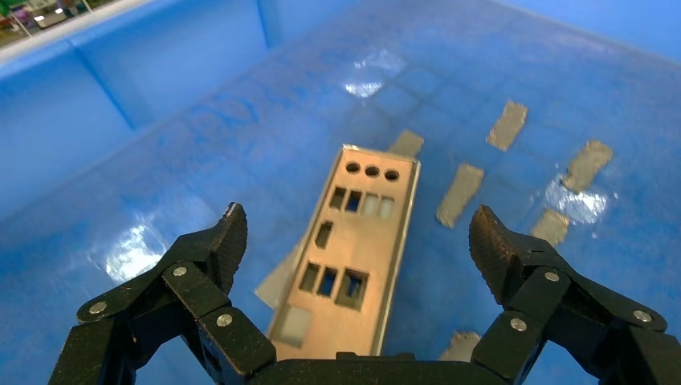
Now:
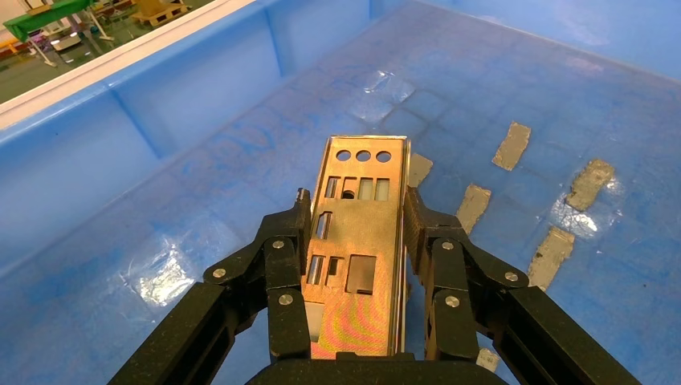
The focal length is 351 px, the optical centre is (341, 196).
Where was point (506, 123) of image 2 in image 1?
[501, 102]
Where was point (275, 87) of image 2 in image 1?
[260, 59]
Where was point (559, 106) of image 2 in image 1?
[557, 86]
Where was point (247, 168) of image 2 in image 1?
[227, 142]
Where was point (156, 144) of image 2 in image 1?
[128, 113]
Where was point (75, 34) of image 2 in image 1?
[60, 11]
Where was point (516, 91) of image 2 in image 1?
[513, 69]
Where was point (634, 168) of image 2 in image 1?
[633, 151]
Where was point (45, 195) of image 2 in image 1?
[1, 162]
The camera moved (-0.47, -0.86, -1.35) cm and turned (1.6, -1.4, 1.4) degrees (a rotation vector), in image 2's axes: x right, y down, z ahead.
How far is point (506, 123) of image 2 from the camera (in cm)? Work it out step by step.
Same point in image 1: (501, 102)
Lens distortion: small
Corrected for the turn = (501, 102) rotated by (-1.6, 1.4, -1.4) degrees = (508, 107)
Shift in y = 107 - 123 = -16 px
Pixels from centre = 107 - 196 = -89 px
Depth = (focal length * move down - pixels from centre * move ahead) / shift = (351 * (-0.86) - (-89) * (-1.35)) / (-16) = (-301.86 - 120.15) / (-16) = -422.01 / (-16) = 26.4 cm
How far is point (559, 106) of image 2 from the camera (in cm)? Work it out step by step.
Same point in image 1: (557, 86)
Lens distortion: small
Corrected for the turn = (557, 86) rotated by (-1.6, 1.4, -1.4) degrees = (564, 90)
Shift in y = 90 - 106 = -16 px
Pixels from centre = 90 - 196 = -106 px
Depth = (focal length * move down - pixels from centre * move ahead) / shift = (351 * (-0.86) - (-106) * (-1.35)) / (-16) = (-301.86 - 143.1) / (-16) = -444.96 / (-16) = 27.8 cm
